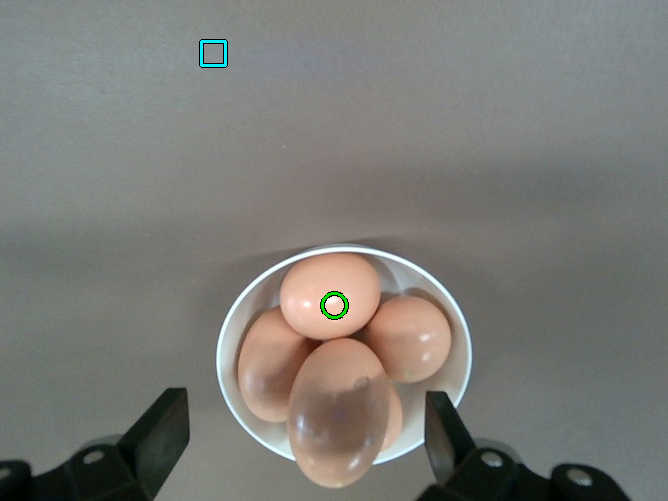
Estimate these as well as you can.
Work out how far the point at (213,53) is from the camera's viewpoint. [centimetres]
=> 18.9 centimeters
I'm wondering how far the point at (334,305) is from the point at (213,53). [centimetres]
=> 13.1 centimeters
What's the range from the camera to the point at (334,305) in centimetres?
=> 17.6 centimeters
